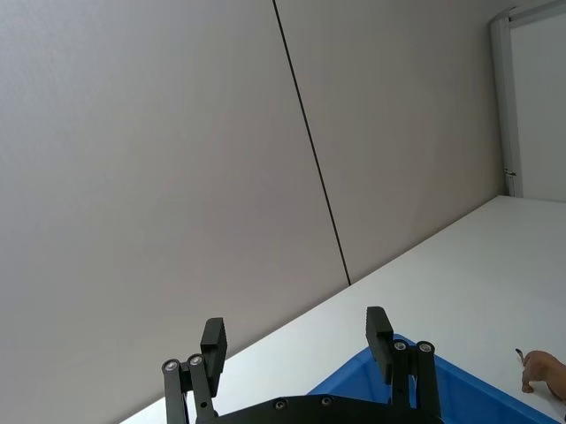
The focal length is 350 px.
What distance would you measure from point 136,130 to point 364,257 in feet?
1.404

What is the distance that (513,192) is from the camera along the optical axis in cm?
73.7

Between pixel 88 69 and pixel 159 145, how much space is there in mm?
112

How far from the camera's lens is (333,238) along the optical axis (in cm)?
59.1

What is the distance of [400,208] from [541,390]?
357 millimetres

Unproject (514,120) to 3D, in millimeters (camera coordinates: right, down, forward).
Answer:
(455, -172, 685)

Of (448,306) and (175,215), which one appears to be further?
(448,306)

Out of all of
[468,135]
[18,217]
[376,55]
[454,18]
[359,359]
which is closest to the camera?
[359,359]

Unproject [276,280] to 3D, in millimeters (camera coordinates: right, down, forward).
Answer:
(-13, 116, 551)

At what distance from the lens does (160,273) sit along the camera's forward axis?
0.466m

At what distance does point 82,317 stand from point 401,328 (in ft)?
1.376

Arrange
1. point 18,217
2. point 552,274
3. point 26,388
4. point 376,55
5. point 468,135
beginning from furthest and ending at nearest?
point 468,135 → point 376,55 → point 552,274 → point 26,388 → point 18,217

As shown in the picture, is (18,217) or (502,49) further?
(502,49)

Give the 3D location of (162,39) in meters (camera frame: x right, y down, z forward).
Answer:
(-0.150, -0.206, 0.424)

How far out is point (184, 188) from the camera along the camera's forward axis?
0.464 meters

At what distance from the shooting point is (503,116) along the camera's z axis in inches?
27.79

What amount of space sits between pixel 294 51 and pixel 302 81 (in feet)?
0.143

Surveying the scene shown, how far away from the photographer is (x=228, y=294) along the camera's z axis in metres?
0.518

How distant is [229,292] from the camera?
51.8 centimetres

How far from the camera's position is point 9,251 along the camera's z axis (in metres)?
0.385

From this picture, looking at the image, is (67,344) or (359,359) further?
(67,344)

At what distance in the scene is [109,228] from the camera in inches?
16.87

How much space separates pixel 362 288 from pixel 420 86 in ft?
1.237
